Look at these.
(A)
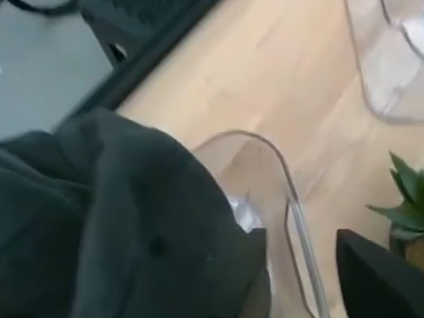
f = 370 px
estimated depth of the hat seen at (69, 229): 15.7 cm
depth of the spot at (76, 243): 15.8 cm
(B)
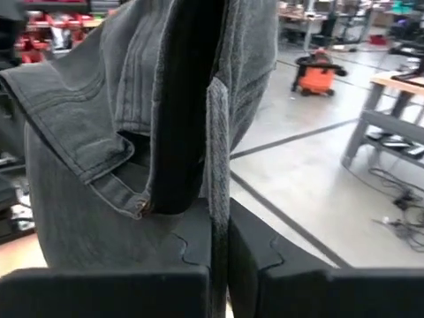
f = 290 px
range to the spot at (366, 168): 278.8 cm
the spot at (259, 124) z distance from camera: 338.8 cm
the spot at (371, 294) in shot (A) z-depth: 7.1 cm
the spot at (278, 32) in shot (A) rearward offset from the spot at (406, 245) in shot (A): 14.5 cm
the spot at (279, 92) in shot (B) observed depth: 440.2 cm
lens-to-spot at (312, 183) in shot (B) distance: 251.9 cm
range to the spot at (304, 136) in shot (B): 324.6 cm
